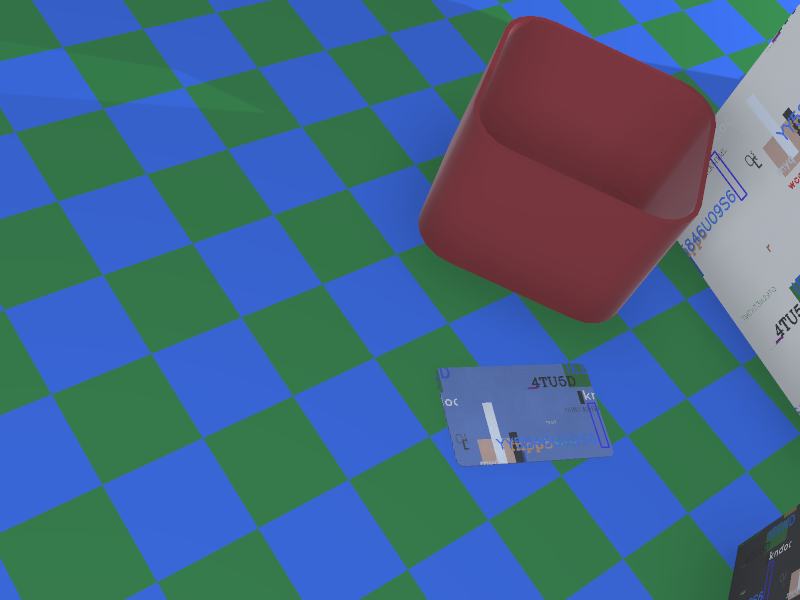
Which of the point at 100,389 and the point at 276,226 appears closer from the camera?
the point at 100,389

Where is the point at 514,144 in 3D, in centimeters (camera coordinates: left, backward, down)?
(-6.9, -63.2, -9.4)

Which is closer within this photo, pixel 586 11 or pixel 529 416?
pixel 529 416

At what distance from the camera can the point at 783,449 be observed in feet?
1.85

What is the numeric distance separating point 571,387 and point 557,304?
0.05 m

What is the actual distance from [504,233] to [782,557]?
0.20 m

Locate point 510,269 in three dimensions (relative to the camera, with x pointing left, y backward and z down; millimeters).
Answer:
(-59, -557, -16)

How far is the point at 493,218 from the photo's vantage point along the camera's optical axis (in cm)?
53.3

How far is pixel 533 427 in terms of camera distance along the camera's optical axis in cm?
52.2

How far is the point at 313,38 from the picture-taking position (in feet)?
2.09

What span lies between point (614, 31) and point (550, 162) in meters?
0.16

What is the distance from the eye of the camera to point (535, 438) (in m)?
0.52

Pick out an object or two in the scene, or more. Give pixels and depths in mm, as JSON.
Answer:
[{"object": "bin", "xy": [586, 139], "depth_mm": 616}]

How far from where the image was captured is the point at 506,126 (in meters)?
0.63

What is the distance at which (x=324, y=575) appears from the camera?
0.45 meters

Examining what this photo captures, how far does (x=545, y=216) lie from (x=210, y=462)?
202 mm

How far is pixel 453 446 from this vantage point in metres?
0.50

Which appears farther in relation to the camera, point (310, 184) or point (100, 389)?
point (310, 184)
